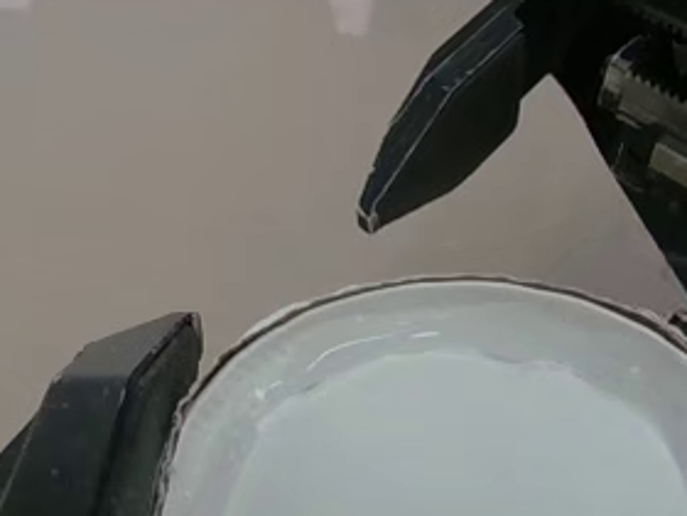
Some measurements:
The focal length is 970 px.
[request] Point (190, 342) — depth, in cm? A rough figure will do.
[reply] 9
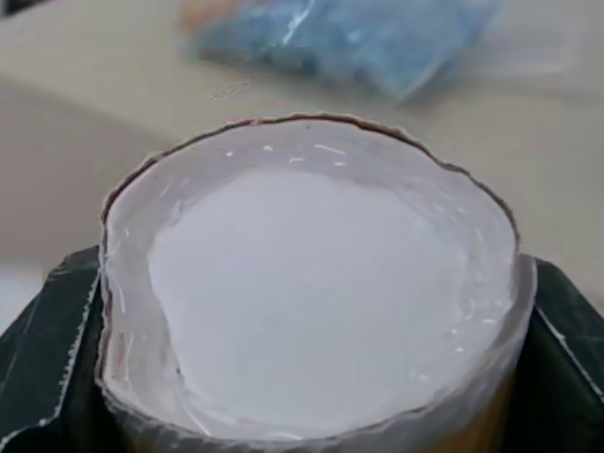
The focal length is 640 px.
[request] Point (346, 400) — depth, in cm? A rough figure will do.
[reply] 6
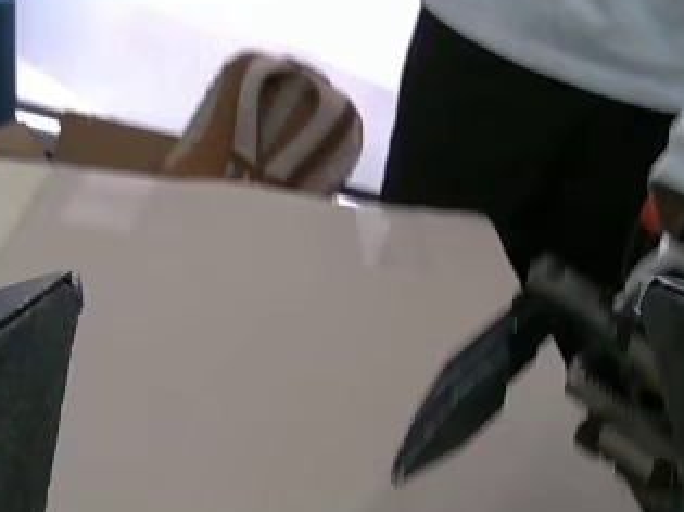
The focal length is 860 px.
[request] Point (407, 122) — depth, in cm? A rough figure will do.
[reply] 98
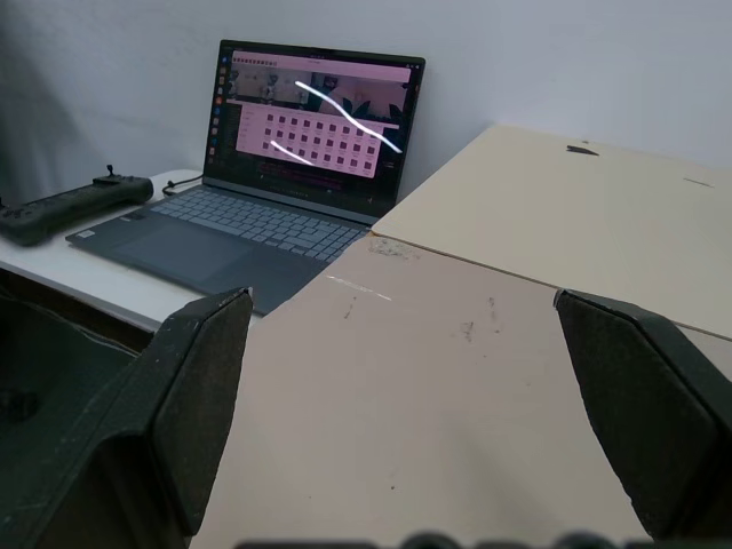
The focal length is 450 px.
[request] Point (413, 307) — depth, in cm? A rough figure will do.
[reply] 23
